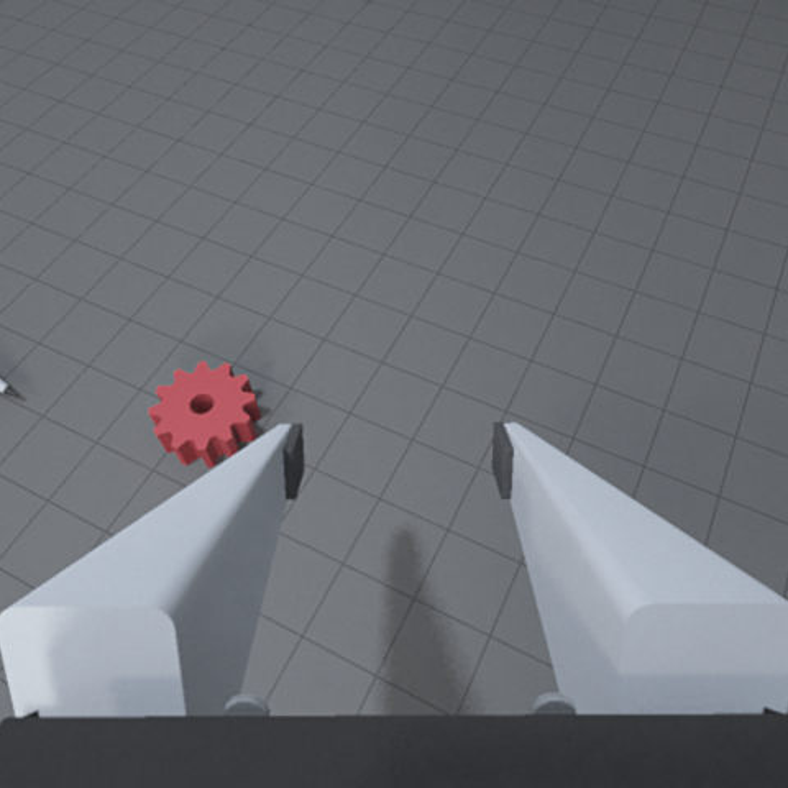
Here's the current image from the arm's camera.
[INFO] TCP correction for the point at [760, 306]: right: 15.8 centimeters; up: 0.6 centimeters
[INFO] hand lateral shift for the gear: left: 7.0 centimeters
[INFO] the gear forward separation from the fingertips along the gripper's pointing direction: 8.3 centimeters
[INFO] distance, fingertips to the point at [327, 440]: 10.4 centimeters
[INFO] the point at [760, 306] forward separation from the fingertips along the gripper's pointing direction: 14.1 centimeters
